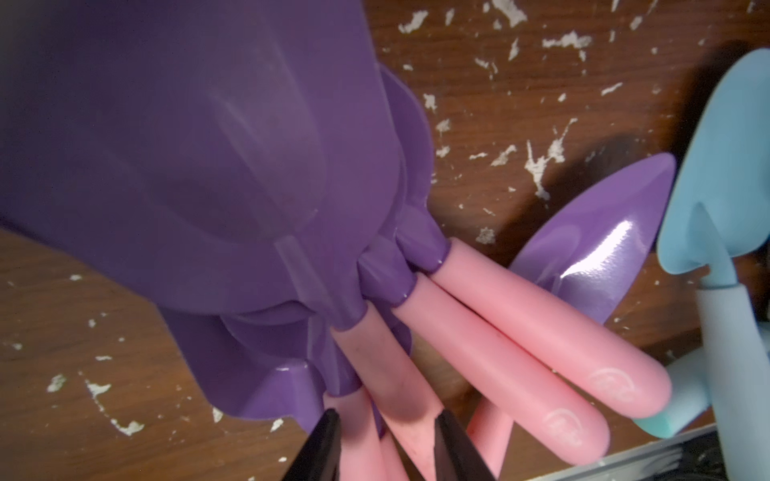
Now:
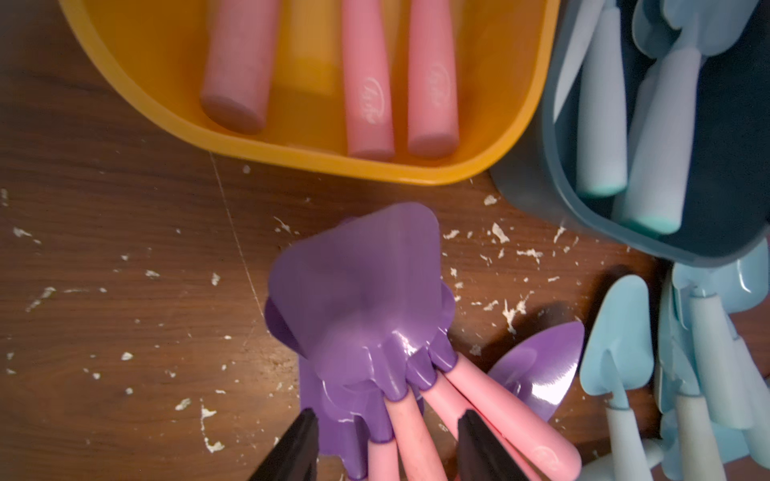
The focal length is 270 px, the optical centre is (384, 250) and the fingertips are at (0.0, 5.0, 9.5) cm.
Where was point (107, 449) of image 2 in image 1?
out of view
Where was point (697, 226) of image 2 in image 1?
out of view
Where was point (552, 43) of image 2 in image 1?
out of view
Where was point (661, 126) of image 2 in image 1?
out of view
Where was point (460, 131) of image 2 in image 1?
out of view
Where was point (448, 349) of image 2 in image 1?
[433, 234]
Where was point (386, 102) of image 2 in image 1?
out of view
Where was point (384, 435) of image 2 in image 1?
[342, 382]
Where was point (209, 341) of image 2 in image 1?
[48, 288]
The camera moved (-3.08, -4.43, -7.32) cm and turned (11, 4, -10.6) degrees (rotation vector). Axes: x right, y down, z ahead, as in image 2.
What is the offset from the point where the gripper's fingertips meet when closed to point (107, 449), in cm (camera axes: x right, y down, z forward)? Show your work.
Same point in image 1: out of view, so can't triangulate
Depth by eye ≈ 16.2 cm
Right of the camera ≈ -16.8 cm
Down from the camera ≈ 11.2 cm
Offset = (right, down, depth) − fingertips = (-16.8, 11.2, 16.2) − (0.0, 5.0, 9.5) = (-16.8, 6.2, 6.7) cm
Would closing now pinch that exact spot? no
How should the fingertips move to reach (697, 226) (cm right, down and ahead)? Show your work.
Same point in image 1: out of view, so can't triangulate
Depth by eye ≈ 16.9 cm
Right of the camera = (x − centre x) × depth ÷ focal length = (697 − 384) × 16.9 ÷ 270 = 19.6 cm
Down from the camera = (y − centre y) × depth ÷ focal length = (226 − 250) × 16.9 ÷ 270 = -1.5 cm
Offset = (right, down, depth) − fingertips = (19.6, -1.5, 16.9) − (0.0, 5.0, 9.5) = (19.6, -6.5, 7.4) cm
Would closing now pinch that exact spot? no
